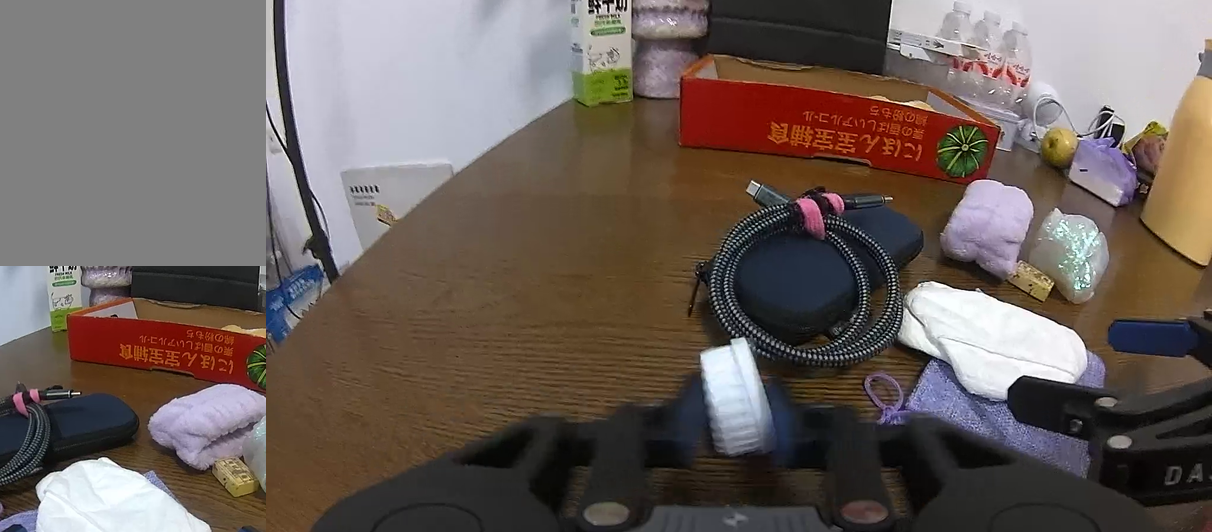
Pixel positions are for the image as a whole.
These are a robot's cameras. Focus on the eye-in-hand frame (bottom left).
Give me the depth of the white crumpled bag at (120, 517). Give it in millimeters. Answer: 169
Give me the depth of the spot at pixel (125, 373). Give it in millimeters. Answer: 418
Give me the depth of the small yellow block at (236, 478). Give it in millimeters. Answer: 205
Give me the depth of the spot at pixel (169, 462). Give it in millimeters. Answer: 240
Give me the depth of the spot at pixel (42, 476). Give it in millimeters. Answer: 225
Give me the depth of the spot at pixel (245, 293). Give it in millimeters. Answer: 543
